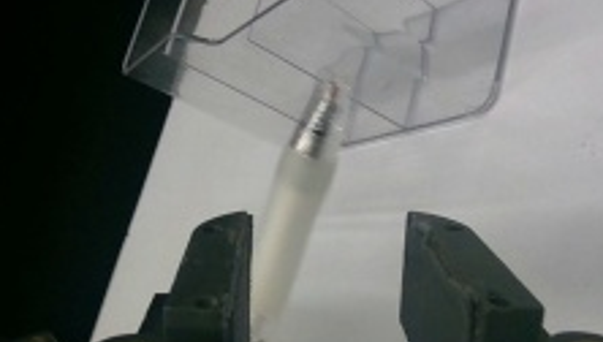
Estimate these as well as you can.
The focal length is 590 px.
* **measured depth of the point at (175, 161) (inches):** 18.9
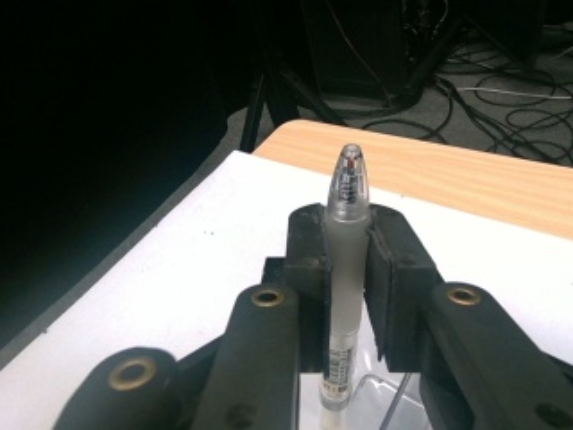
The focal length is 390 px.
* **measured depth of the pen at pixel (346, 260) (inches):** 3.7
